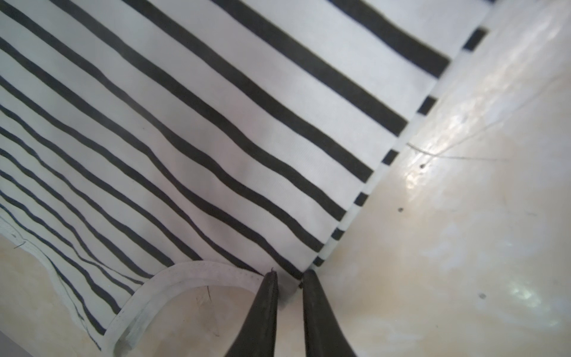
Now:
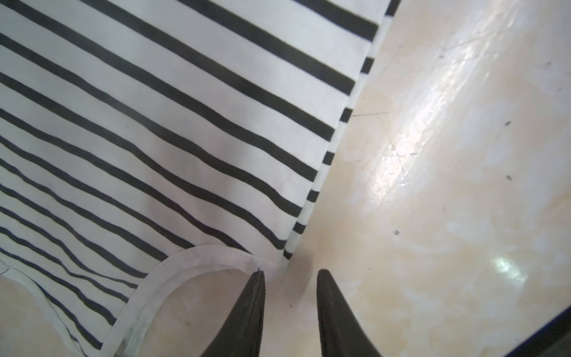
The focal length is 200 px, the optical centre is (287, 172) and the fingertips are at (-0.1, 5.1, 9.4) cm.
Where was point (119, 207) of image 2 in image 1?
[137, 208]
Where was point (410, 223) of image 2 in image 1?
[503, 289]
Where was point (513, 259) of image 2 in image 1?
out of view
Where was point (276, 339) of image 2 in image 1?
out of view
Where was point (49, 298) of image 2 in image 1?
[60, 275]
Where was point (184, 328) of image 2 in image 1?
[212, 338]
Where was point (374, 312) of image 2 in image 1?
out of view
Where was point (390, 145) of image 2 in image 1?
[501, 198]
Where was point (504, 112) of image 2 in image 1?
out of view
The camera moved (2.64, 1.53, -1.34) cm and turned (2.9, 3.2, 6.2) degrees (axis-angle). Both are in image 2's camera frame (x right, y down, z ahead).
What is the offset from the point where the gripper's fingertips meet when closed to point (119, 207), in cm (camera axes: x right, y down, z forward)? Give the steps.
Same point in image 1: (137, 208)
Lens distortion: small
Corrected for the turn = (137, 208) rotated by (-2.9, -3.2, -6.2) degrees = (122, 238)
Shift in y = 238 - 207 = 31 px
Pixels from centre = 238 - 172 = 66 px
Depth = (focal length × move down - pixels from centre × move ahead) / shift = (200 × 1.53 - 66 × (-1.34)) / 31 = (306 - (-88.44)) / 31 = 394.44 / 31 = 12.7 cm
Right of the camera = (x - centre x) × depth / focal length = (119 - 287) × 12.7 / 200 = -10.7 cm
Down from the camera = (y - centre y) × depth / focal length = (207 - 172) × 12.7 / 200 = 2.2 cm
From the fingertips = (right, down, depth) - fingertips = (-10.7, 2.2, 12.7) - (-0.1, 5.1, 9.4) = (-10.6, -2.9, 3.3) cm
Between the fingers? no
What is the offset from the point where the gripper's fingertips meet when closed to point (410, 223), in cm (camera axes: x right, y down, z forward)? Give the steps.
Same point in image 1: (503, 289)
Lens distortion: small
Corrected for the turn = (503, 289) rotated by (-2.9, -3.2, -6.2) degrees = (497, 273)
Shift in x = 497 - 410 = 87 px
Pixels from centre = 497 - 287 = 210 px
Depth = (focal length × move right - pixels from centre × move ahead) / shift = (200 × 2.64 - 210 × (-1.34)) / 87 = (528 - (-281.4)) / 87 = 809.4 / 87 = 9.3 cm
Right of the camera ≈ 5.7 cm
Down from the camera ≈ 2.2 cm
From the fingertips = (right, down, depth) - fingertips = (5.7, 2.2, 9.3) - (-0.1, 5.1, 9.4) = (5.8, -2.9, -0.1) cm
Between the fingers? no
